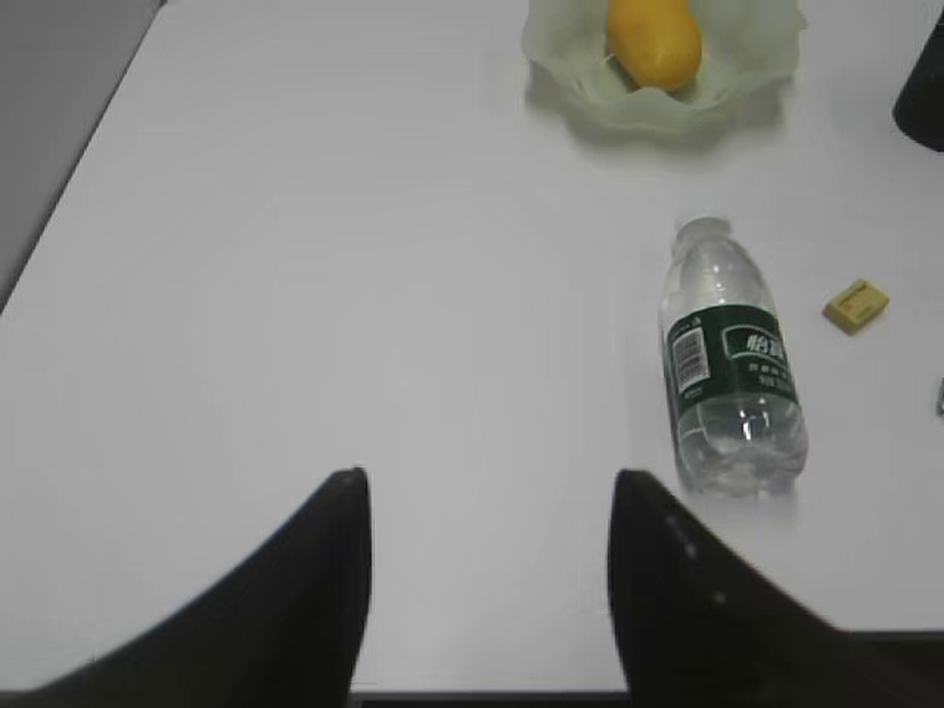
[request] What is the length of the yellow eraser at its widest or tallest, whichever is longer in centimeters? Just the number.
[reply] 3.4
[request] Need the bottle located at 739,428's length. Measure in centimeters. Just the number.
[reply] 16.4
[request] Which is at a greater distance from the camera, the smooth yellow-orange mango or the yellow eraser?
[reply] smooth yellow-orange mango
